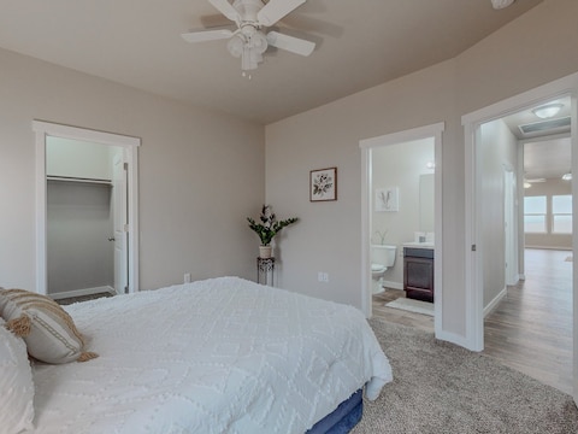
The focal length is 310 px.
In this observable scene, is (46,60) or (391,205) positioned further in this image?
(391,205)

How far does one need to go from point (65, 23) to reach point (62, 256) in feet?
11.2

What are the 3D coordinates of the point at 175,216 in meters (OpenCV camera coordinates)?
(-1.37, -0.01, 3.68)

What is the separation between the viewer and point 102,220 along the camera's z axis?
4871 millimetres

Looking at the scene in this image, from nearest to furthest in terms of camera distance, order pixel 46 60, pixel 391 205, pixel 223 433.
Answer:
1. pixel 223 433
2. pixel 46 60
3. pixel 391 205

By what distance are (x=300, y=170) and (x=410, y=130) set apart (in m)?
1.55

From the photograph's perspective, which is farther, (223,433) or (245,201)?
(245,201)

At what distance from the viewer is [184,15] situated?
2.16 meters

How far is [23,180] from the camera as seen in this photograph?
267cm

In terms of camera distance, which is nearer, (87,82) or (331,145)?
(87,82)

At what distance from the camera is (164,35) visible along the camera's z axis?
239 centimetres

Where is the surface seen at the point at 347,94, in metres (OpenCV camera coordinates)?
(0.69, -1.45, 3.63)

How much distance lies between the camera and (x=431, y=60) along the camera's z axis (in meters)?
2.87

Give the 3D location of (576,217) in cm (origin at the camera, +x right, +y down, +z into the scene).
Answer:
(177, 0, 190)

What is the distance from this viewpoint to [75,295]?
452cm

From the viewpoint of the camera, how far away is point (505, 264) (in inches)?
180

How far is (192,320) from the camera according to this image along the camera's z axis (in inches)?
65.8

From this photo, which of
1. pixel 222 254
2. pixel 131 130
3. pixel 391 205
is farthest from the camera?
pixel 391 205

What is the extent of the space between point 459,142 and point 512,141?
322 cm

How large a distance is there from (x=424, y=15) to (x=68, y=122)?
10.4ft

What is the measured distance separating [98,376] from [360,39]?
8.96 ft

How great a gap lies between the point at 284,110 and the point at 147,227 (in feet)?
7.43

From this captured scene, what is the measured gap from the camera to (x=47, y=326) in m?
1.18
